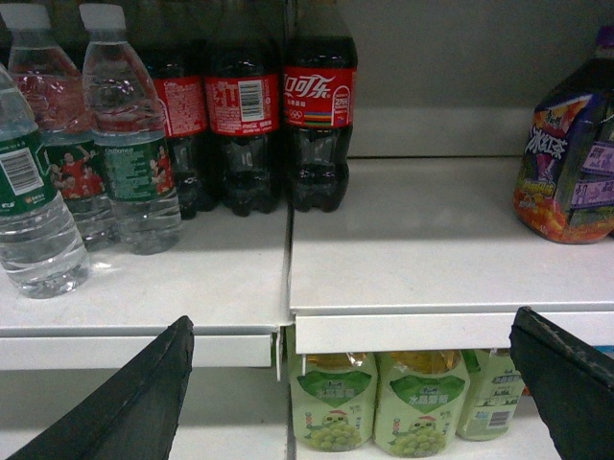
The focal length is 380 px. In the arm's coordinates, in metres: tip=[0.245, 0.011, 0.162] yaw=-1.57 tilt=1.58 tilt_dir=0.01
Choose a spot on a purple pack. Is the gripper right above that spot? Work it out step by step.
Purple pack: pixel (570, 152)
Spot straight below the gripper: below the picture
Gap right in the picture ≈ 0.222 m
Gap up in the picture ≈ 0.274 m
Picture right, in the arm's axes = (cos(yaw), sin(yaw)) = (cos(-1.57), sin(-1.57)) = (0.001, -1.000)
Picture up, in the arm's axes = (-sin(yaw), cos(yaw)) = (1.000, 0.001)
Move = gap right · picture right + gap up · picture up = 0.222 · (0.001, -1.000) + 0.274 · (1.000, 0.001) = (0.274, -0.222) m
Goal = tip + move = (0.245, 0.011) + (0.274, -0.222) = (0.519, -0.211) m
Length of the move = √(0.274² + (-0.222)²) = 0.353 m
Lined up (within 0.02 m)? 0.353 ≥ 0.02, so no
